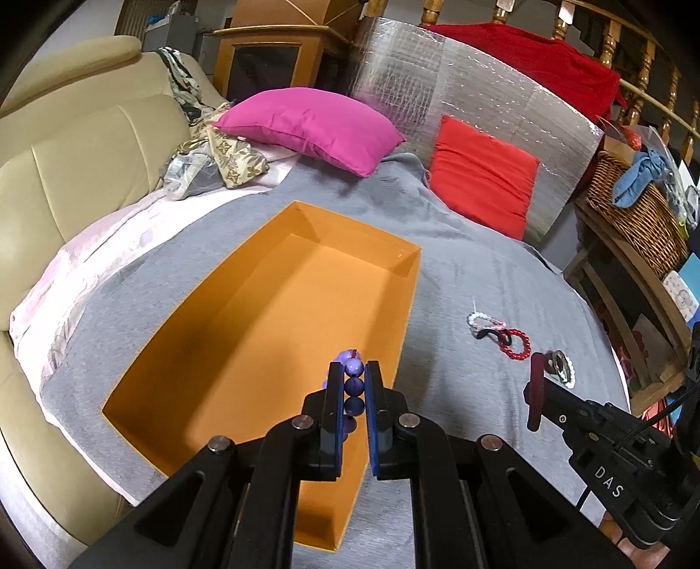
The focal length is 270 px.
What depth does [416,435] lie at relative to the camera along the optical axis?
64 millimetres

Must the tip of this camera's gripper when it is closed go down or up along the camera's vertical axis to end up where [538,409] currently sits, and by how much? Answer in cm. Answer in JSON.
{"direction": "down", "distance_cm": 2.5}

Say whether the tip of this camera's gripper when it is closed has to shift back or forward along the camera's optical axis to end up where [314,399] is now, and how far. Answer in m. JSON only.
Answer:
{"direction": "back", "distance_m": 0.043}

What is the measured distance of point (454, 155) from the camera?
77.4 centimetres

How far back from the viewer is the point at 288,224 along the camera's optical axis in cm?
38.5

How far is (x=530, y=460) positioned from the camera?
0.752 ft

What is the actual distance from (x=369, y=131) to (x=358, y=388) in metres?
0.555

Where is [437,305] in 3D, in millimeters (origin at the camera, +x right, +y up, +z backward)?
(129, -7, -379)

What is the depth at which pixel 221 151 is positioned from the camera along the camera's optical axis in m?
0.502

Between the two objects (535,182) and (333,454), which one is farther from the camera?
(535,182)

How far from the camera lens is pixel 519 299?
0.457 metres

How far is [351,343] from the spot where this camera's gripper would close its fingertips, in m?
0.167

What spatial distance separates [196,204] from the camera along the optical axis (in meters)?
0.443

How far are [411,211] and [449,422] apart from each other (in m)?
0.468

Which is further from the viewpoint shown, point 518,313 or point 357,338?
point 518,313

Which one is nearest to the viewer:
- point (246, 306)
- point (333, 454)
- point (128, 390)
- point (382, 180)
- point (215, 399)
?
point (333, 454)

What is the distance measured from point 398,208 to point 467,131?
0.532 metres

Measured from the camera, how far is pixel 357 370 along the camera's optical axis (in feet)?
0.389

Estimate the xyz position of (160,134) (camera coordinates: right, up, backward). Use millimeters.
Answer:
(-447, 395, -428)

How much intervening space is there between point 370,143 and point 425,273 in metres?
0.291

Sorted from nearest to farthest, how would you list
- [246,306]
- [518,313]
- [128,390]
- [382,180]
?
[128,390], [246,306], [518,313], [382,180]

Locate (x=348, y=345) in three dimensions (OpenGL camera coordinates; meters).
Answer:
(0.000, -0.049, -0.294)

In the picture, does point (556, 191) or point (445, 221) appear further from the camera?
point (556, 191)

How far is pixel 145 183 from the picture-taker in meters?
0.424

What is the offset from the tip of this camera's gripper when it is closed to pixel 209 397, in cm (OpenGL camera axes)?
(-12.9, -5.4, -8.4)

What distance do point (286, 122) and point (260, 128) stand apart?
0.065 m

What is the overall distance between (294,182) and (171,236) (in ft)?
0.966
